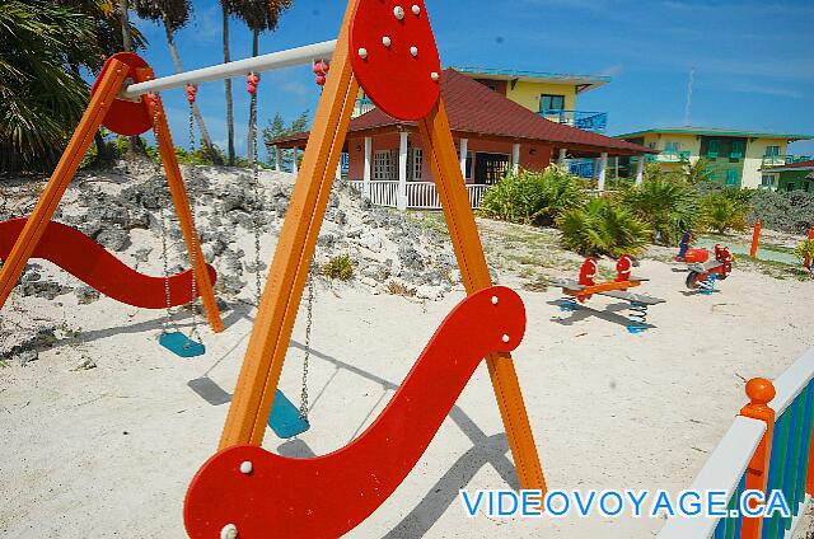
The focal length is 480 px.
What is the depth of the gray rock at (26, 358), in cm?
393.0
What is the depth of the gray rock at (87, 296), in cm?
518.8
